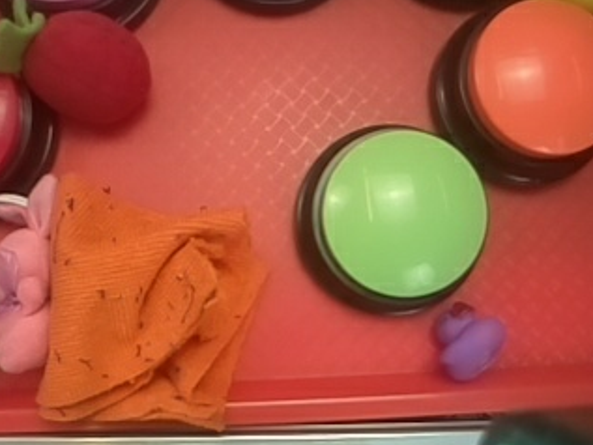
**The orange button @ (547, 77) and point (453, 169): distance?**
0.063 m

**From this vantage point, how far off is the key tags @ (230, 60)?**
I'd need a view that shows the key tags, and this one doesn't.

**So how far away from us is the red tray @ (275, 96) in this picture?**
0.304 m

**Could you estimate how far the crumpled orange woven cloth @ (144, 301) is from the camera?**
0.250 m

